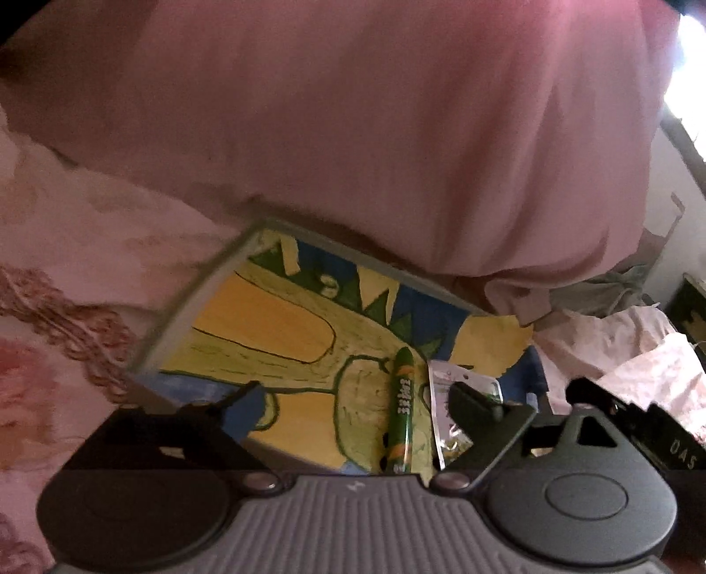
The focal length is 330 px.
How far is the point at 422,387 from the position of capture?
0.941 ft

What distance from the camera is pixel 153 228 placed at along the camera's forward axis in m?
0.269

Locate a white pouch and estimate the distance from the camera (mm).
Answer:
(441, 382), 292 mm

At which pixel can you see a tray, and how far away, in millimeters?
[185, 318], 225 millimeters

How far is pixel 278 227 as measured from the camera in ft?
1.159

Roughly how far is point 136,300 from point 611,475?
0.934 ft

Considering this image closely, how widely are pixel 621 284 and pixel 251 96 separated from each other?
0.832 meters

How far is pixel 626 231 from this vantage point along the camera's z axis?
36.8 centimetres

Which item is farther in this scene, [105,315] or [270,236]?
[270,236]

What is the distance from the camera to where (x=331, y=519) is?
4.9 cm

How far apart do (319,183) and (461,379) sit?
1.011 ft

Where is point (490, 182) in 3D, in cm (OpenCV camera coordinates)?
(16.6, -15.5, 36.3)

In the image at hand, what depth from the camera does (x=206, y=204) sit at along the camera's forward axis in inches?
14.15

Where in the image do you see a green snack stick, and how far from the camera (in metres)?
(403, 411), 0.244 metres

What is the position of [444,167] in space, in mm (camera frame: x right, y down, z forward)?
(114, -183, 394)

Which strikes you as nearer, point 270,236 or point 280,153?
point 270,236

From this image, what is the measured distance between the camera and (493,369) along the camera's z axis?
348 millimetres

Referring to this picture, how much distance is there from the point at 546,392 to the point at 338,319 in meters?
0.233

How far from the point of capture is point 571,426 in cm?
7.5

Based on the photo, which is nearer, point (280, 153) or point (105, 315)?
point (105, 315)
